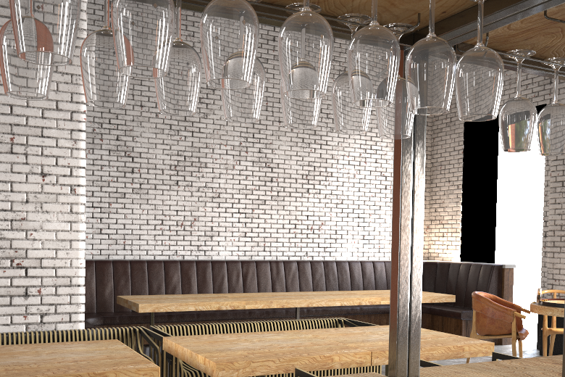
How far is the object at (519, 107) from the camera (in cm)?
178.7
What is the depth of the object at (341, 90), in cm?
153.9
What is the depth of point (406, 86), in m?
1.546
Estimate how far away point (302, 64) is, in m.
1.427
